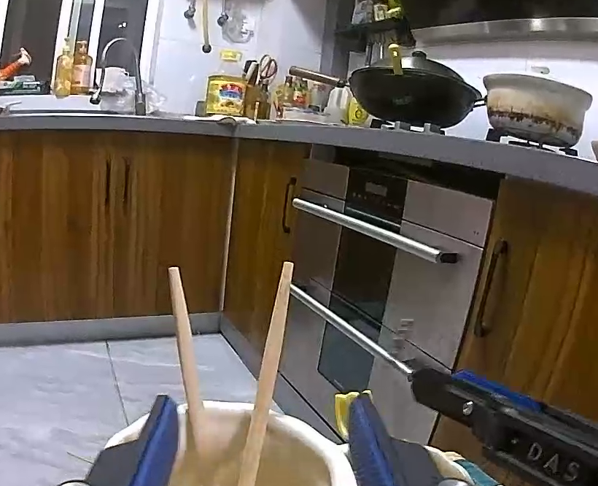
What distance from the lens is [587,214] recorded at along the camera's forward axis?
0.497 meters

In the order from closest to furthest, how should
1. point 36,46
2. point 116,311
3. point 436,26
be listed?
point 436,26 → point 116,311 → point 36,46

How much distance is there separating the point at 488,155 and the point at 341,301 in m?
0.491

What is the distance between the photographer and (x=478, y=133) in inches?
50.01

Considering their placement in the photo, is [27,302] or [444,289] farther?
[27,302]

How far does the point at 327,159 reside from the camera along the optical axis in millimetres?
1067

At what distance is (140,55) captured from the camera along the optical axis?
186.5cm

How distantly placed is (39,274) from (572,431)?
1.507m

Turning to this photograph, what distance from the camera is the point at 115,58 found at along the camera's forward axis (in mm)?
1772

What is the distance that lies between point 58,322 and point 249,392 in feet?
2.301

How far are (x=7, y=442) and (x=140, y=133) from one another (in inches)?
39.59

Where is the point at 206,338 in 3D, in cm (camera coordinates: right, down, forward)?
(-34.4, 35.4, 162.9)

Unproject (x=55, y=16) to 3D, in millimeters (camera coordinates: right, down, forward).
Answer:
(-1068, -1078, 1643)

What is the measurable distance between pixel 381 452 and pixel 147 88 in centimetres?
193.5

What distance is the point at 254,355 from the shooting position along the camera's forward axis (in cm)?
140.0

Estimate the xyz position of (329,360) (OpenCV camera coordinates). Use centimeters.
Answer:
(7.4, 27.2, 101.9)

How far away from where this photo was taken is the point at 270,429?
157 mm

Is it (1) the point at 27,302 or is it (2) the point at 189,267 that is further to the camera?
(2) the point at 189,267

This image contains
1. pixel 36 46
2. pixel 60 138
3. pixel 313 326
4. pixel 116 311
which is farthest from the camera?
pixel 36 46

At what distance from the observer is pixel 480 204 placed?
659 millimetres

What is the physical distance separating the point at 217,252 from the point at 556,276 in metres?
1.241

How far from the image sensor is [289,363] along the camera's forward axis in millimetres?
1196
